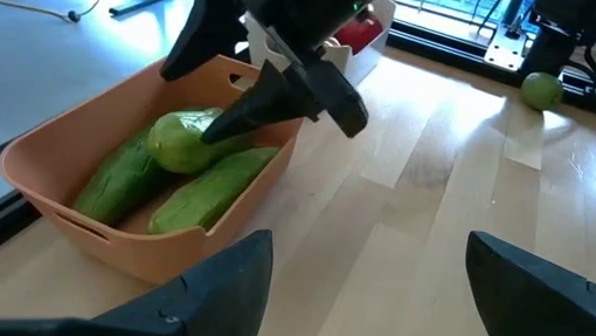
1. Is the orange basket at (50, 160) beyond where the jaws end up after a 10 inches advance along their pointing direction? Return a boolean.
False
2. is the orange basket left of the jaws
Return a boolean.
True
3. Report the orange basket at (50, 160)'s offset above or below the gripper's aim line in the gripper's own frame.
0.9 inches down
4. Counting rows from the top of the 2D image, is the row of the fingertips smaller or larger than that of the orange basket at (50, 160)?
Larger
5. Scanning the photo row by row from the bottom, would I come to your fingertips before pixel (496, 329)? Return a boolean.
False
